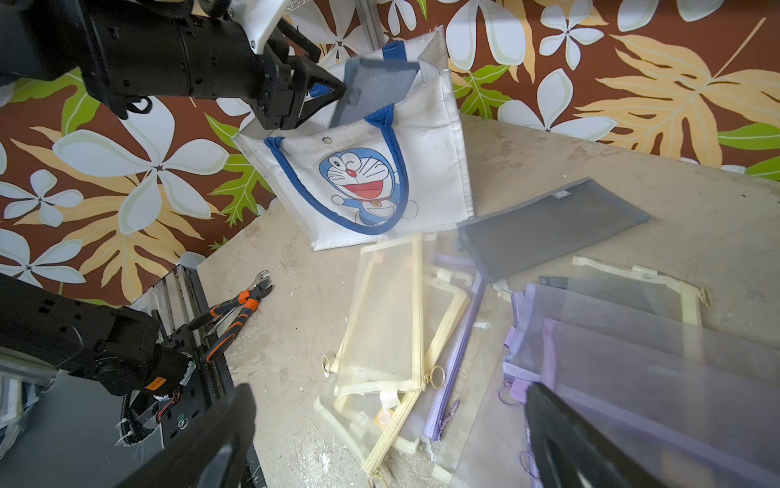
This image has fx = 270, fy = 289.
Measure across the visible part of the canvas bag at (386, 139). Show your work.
Actual size ≈ 30.4 cm
Edges: (254, 165), (460, 125)
Size in pixels = √((460 − 254)² + (165 − 125)²) = 210 px
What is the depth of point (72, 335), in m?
0.323
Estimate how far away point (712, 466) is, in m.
0.209
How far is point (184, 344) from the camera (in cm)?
50.0
